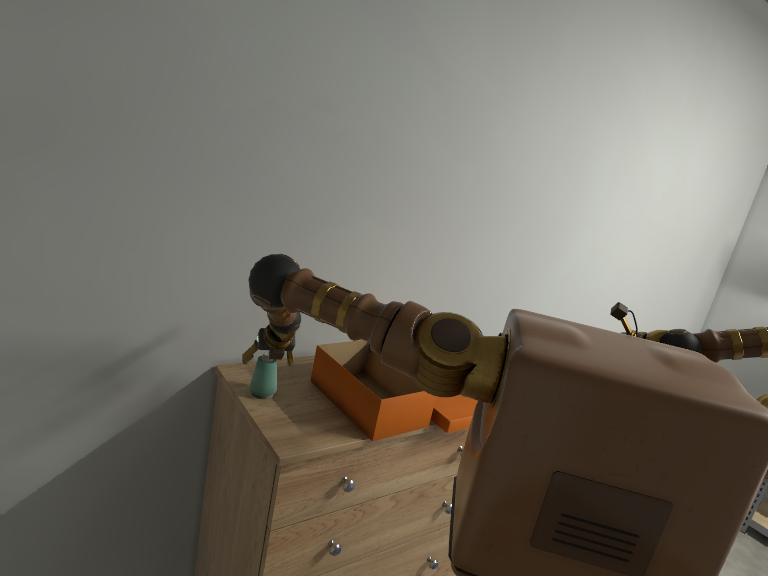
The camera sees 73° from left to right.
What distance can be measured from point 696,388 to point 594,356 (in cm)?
12.3

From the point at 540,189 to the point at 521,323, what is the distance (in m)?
1.402

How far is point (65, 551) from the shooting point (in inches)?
56.18

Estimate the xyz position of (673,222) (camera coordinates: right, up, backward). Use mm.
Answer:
(1503, 340, -2700)

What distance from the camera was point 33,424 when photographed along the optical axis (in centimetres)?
126.4

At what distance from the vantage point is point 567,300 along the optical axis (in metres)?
2.395

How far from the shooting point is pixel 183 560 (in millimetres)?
1667

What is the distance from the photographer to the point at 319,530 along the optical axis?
131.6cm

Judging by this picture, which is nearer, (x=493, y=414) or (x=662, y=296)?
(x=493, y=414)

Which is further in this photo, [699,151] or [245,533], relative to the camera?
[699,151]

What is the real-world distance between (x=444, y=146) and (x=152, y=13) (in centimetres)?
90.3

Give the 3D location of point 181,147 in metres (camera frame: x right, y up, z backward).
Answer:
(-0.481, 0.334, -1.235)

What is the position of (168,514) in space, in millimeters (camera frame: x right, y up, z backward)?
(-652, -685, -1574)

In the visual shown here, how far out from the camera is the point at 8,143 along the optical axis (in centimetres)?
104.9

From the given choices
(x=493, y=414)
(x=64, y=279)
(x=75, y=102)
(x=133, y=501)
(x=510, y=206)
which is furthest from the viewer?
(x=510, y=206)

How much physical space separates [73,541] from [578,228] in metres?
2.109

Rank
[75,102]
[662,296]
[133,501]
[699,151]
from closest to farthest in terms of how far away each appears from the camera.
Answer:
[75,102] < [133,501] < [699,151] < [662,296]

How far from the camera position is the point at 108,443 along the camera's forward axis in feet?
4.555

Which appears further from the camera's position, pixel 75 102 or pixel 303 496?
pixel 303 496

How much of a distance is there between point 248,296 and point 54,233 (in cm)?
49.3

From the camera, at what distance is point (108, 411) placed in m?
1.358

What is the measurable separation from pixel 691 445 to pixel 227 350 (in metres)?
1.193

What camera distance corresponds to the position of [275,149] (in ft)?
4.481
